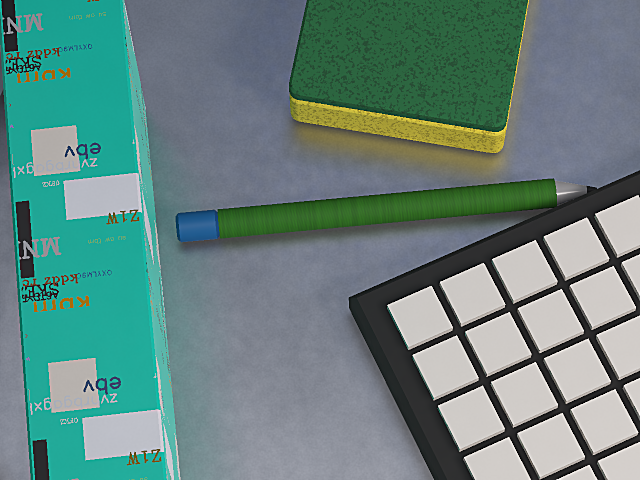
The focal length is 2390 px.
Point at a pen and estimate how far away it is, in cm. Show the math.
Location: (375, 209)
Endpoints: (176, 227), (595, 189)
Apparent span = √((595 - 176)² + (227 - 189)²) = 421 px
Physical span ≈ 14.2 cm
Distance from the camera = focal length · physical span / apparent span = 2390 · 14.2 / 421 = 80.6 cm
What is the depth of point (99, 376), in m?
0.695
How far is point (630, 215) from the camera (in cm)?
79.0
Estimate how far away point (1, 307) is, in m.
0.799
